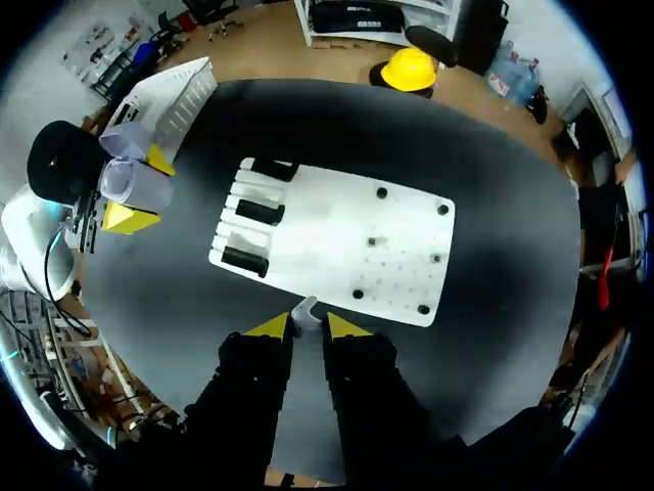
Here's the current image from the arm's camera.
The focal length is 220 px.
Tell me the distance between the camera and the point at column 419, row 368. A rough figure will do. Approx. 211 millimetres.
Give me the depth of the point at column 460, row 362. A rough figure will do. Approx. 202 millimetres.
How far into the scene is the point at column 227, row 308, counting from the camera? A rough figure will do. Approx. 261 millimetres.
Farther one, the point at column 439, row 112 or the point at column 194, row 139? The point at column 194, row 139.
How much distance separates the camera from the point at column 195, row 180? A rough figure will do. Approx. 308 millimetres.
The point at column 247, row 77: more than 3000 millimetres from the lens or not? No.
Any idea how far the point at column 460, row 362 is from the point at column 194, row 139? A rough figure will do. Approx. 557 millimetres.
